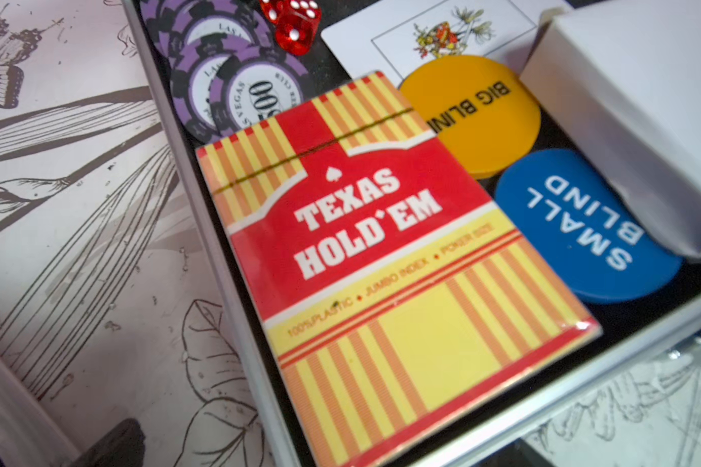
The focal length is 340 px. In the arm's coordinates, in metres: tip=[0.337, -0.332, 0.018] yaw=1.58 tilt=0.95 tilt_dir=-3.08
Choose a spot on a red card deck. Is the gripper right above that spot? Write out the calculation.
Red card deck: at (374, 276)
Spot straight below the gripper: (314, 440)
Offset right in the picture ≈ 0.017 m
Offset up in the picture ≈ 0.032 m
Picture right, in the arm's axes = (cos(yaw), sin(yaw)) = (cos(1.58), sin(1.58)) = (-0.009, 1.000)
Picture up, in the arm's axes = (-sin(yaw), cos(yaw)) = (-1.000, -0.009)
Move = offset right × picture right + offset up × picture up = 0.017 × (-0.009, 1.000) + 0.032 × (-1.000, -0.009) = (-0.032, 0.017) m
Goal = tip + move = (0.337, -0.332) + (-0.032, 0.017) = (0.305, -0.315) m
Length of the move = √((-0.032)² + 0.017²) = 0.036 m
Lined up (within 0.02 m)? 0.036 ≥ 0.02, so no
